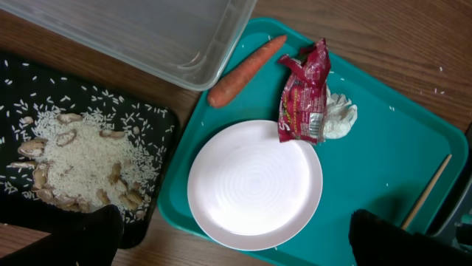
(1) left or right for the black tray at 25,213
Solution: left
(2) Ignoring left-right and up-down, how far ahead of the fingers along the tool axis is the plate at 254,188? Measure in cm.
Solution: 19.9
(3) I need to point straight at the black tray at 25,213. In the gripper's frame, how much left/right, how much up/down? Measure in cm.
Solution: left: 26.3 and down: 14.7
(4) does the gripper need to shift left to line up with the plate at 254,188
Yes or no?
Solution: no
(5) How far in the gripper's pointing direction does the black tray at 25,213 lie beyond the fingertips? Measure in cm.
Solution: 15.0
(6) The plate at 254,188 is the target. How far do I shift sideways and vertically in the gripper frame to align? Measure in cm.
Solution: right: 2.6 and down: 14.6
